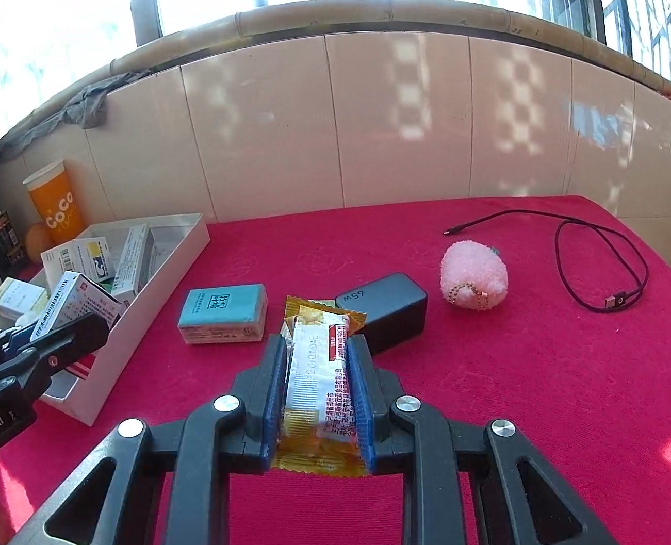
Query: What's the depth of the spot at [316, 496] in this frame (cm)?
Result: 15.5
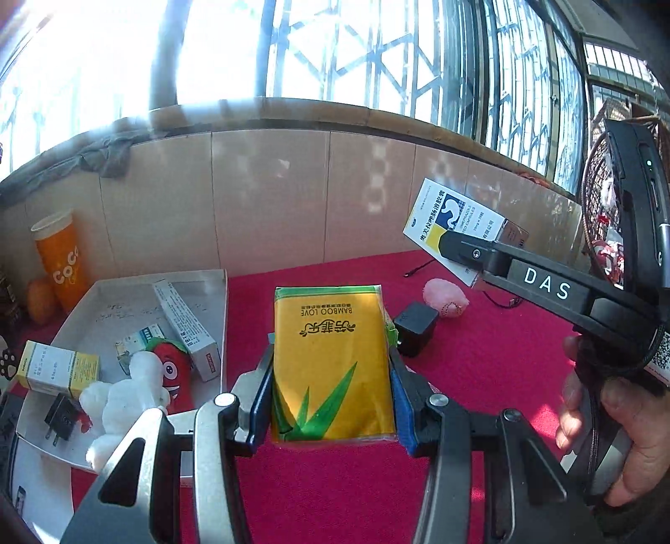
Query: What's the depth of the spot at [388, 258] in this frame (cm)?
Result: 54.0
